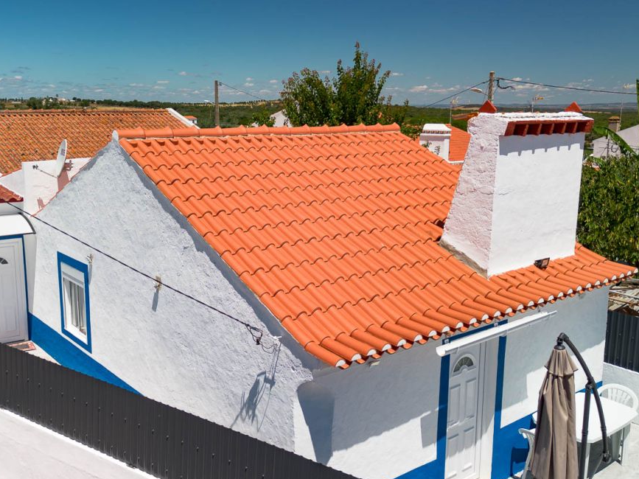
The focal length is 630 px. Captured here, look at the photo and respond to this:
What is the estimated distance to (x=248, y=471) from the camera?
634 centimetres

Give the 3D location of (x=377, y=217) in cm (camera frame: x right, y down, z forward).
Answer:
(91, -36, 999)

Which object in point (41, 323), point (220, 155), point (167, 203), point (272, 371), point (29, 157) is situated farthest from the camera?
point (29, 157)

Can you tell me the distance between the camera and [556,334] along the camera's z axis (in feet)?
33.3

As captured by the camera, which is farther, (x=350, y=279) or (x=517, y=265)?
(x=517, y=265)

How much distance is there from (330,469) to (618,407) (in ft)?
21.9

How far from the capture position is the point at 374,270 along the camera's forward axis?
859cm

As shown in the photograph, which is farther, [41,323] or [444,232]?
[41,323]

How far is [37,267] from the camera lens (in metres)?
13.0

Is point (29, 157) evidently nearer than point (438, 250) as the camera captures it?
No

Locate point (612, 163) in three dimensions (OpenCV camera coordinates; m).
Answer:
(7.95, -2.09, 17.71)

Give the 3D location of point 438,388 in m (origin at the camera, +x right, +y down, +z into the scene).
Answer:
(1.56, 1.97, 8.48)

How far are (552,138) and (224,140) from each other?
525cm

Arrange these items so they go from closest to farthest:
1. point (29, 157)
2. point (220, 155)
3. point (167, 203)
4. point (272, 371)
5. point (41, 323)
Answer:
point (272, 371)
point (167, 203)
point (220, 155)
point (41, 323)
point (29, 157)

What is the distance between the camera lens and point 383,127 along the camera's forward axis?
44.3 feet

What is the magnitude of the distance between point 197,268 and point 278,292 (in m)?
1.36

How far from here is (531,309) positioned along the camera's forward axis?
913cm

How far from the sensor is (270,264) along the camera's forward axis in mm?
7809

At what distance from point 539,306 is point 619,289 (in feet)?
20.4

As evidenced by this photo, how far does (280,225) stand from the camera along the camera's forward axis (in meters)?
8.83

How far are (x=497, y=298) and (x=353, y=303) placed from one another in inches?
86.0

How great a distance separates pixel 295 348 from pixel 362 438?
1.55 m

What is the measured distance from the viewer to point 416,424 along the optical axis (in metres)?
8.25
